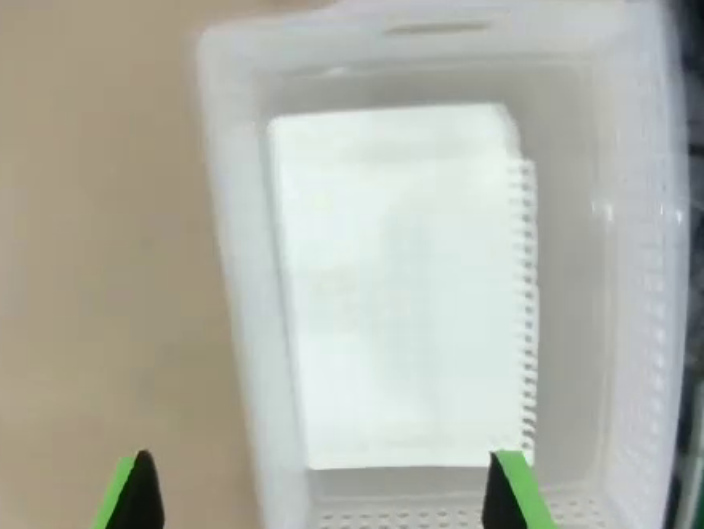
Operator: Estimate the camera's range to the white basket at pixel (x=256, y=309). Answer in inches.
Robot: About 10.8in.
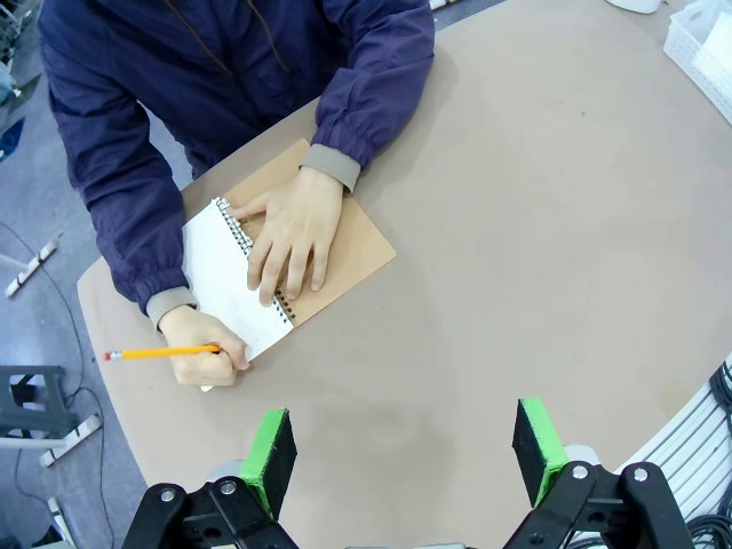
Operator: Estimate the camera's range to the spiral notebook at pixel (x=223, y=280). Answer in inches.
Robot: About 19.2in.
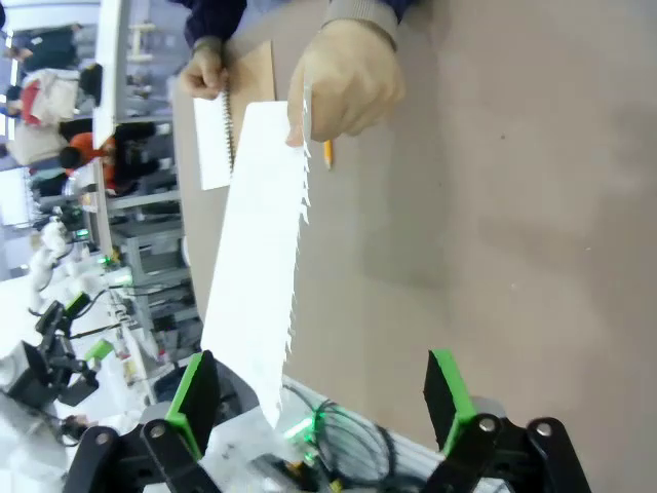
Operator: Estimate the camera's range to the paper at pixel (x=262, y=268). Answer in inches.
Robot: About 10.0in.
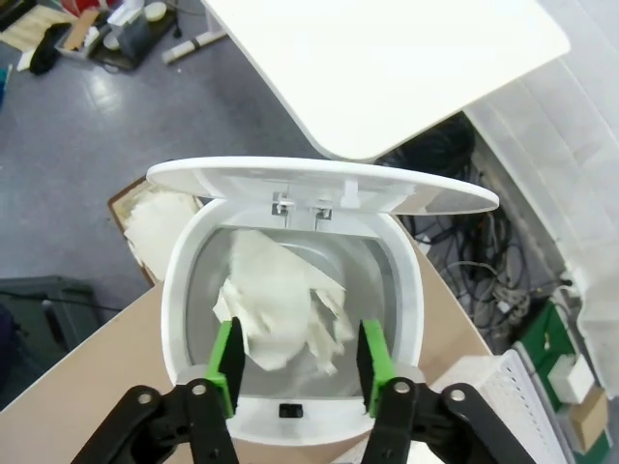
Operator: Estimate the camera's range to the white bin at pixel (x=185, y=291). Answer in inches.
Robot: About 6.8in.
